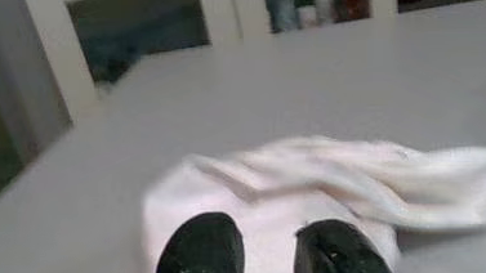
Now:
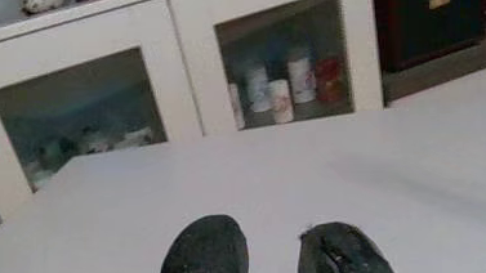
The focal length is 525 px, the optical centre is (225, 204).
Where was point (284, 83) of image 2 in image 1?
[312, 8]
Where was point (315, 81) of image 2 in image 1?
[338, 9]
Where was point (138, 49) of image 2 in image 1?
out of view
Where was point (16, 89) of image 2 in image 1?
[87, 0]
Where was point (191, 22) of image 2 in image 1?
out of view
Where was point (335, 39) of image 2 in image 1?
out of view
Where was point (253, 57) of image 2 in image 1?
out of view
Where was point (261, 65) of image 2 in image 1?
out of view
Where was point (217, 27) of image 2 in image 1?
out of view
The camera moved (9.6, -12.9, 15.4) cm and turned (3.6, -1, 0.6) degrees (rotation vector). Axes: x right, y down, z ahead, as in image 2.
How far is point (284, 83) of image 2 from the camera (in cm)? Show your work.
In image 1: (312, 8)
Lens distortion: small
With the camera's turn undone = (312, 8) rotated by (-3.6, 1, -0.6) degrees = (318, 43)
Parallax in y = 43 − 83 = -40 px
Pixels from centre = 43 − 204 = -161 px
Depth = (focal length × move down − pixels from centre × move ahead) / parallax = (525 × (-12.9) − (-161) × 15.4) / (-40) = (-6772.5 − (-2479.4)) / (-40) = -4293.1 / (-40) = 107.3 cm
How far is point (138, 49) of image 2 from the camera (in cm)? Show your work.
In image 1: out of view, so can't triangulate
Depth ≈ 90.7 cm
